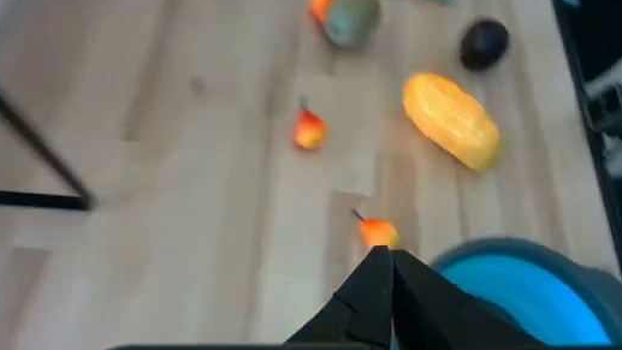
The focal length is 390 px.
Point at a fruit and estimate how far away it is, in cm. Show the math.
Location: (445, 113)
Edge pixels: (406, 85), (498, 151)
Apparent size = sqrt((498 - 406)**2 + (151 - 85)**2) = 113 px
Physical size ~ 10.4 cm
Depth = focal length * physical size / apparent size = 390 * 10.4 / 113 = 35.9 cm
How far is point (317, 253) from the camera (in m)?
0.30
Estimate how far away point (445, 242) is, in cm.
33.5
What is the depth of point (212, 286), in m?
0.27
